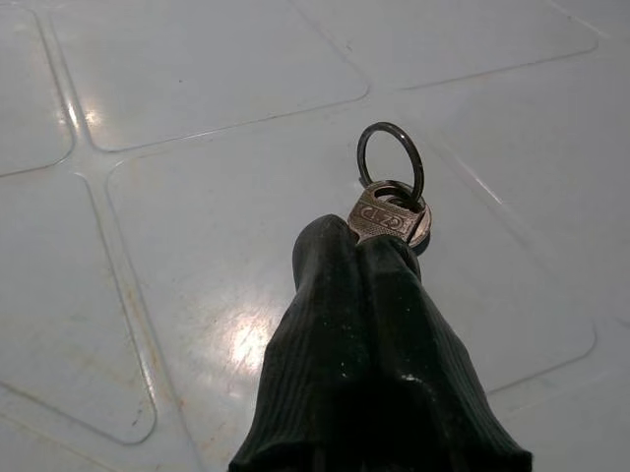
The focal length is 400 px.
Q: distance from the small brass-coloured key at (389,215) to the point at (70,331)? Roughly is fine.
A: 4 in
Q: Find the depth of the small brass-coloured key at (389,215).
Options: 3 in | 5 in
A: 5 in
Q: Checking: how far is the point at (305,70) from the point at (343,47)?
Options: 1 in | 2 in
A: 1 in
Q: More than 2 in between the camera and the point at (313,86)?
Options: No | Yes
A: Yes
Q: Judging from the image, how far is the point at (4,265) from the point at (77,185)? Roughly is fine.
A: 1 in
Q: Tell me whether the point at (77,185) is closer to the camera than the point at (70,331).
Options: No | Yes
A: No
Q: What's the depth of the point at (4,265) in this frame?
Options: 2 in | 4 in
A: 4 in
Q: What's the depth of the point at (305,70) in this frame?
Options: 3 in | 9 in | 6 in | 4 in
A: 6 in
